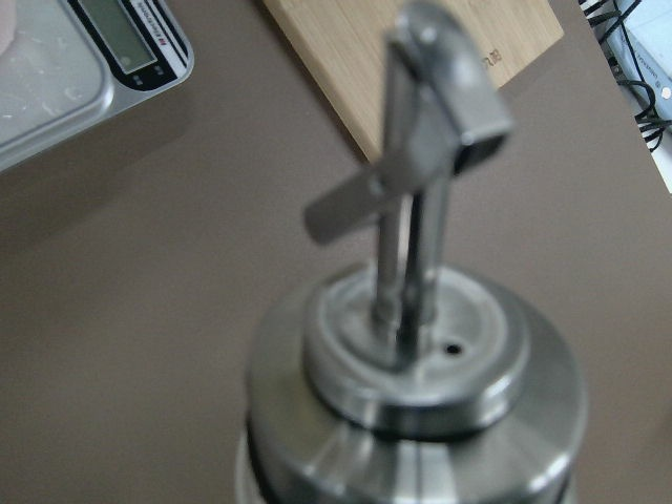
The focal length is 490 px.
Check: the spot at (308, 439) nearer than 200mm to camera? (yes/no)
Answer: Yes
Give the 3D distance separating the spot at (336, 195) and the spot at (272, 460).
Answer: 72mm
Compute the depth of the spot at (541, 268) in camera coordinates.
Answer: 439mm
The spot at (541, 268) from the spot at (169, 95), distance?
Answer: 340mm
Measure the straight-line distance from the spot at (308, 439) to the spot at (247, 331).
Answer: 215mm
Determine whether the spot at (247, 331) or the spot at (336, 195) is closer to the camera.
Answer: The spot at (336, 195)
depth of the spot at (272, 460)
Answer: 129mm
